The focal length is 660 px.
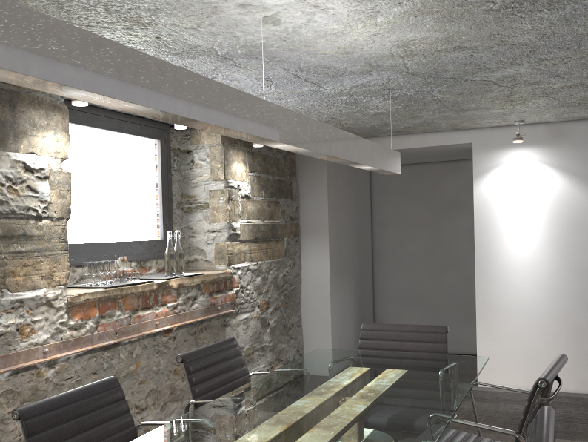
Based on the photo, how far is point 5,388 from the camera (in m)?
2.90

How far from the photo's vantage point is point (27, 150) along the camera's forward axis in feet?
10.1

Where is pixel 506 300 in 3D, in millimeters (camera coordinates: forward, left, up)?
(5338, -1740, -653)

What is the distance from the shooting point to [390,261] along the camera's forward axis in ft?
23.4

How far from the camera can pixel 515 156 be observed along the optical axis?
209 inches

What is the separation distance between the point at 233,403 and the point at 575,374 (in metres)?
3.65

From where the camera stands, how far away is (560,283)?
17.0 ft

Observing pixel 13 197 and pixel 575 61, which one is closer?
pixel 13 197

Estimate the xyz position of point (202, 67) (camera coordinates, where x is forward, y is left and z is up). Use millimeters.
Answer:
(3182, 437, 735)

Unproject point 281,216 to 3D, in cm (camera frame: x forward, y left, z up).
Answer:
(569, 11, 3)

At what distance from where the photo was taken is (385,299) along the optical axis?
714 cm

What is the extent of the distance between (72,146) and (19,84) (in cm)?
291

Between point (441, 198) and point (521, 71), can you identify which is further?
point (441, 198)

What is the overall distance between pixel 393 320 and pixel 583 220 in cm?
257

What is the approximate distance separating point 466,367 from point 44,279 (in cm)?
203

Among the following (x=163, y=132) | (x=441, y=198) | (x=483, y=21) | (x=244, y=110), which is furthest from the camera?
(x=441, y=198)

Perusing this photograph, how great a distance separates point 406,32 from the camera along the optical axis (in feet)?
8.84

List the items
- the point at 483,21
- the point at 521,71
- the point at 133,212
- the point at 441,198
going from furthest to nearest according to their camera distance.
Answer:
the point at 441,198, the point at 133,212, the point at 521,71, the point at 483,21

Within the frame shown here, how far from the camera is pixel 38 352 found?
3.06 meters

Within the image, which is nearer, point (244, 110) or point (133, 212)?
point (244, 110)

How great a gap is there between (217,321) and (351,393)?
2.18 meters

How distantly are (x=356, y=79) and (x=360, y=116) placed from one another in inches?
45.9

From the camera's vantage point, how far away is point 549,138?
5.21 meters
